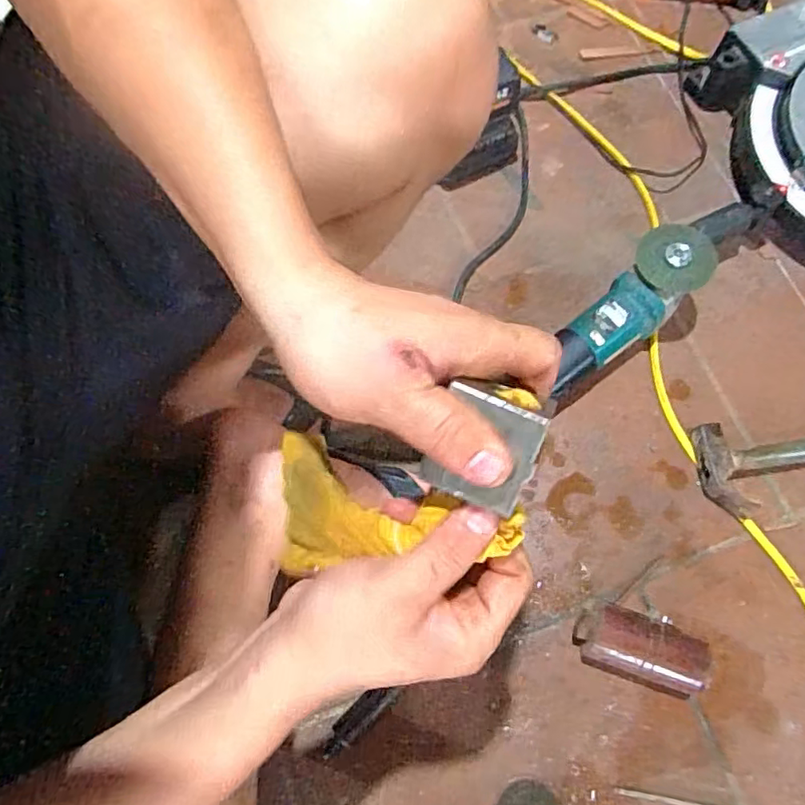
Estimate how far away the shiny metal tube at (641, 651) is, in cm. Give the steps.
Endpoints: (575, 625), (709, 674)
True size ≈ 14.4 cm
Size in the image = sqrt((709 - 575)^2 + (674 - 625)^2) = 143 px
Focal length ≈ 590 px
Distance from the camera = focal length * true size / size in the image = 590 * 14.4 / 143 = 59.4 cm
